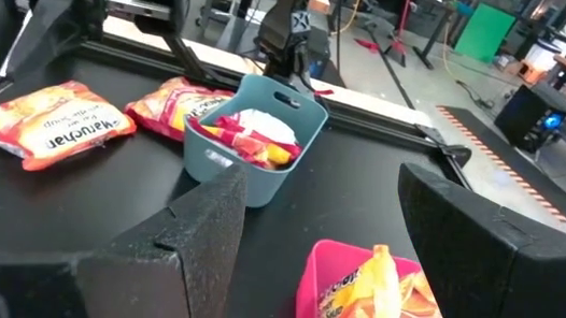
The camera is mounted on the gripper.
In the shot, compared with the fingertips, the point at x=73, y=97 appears higher.
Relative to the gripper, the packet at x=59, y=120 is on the left.
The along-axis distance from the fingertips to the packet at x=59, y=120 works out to 10.4 inches.
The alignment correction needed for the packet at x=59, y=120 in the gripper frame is 10.8 inches left and 3.1 inches down.
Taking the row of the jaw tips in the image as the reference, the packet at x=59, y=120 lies above it.
